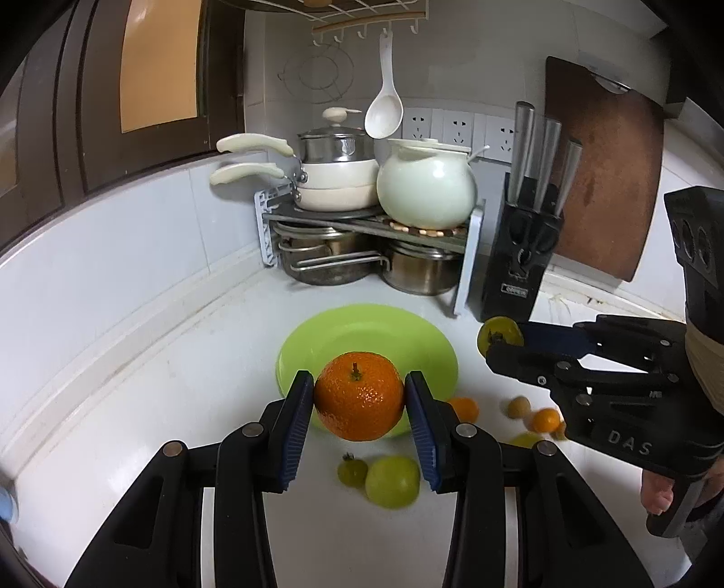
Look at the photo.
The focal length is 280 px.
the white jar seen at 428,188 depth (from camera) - 13.3 inches.
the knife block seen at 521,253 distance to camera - 13.4 inches.
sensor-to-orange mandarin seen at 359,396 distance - 4.1 inches.
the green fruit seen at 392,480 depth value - 7.4 inches.
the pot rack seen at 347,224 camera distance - 16.7 inches.
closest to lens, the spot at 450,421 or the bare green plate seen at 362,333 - The spot at 450,421.
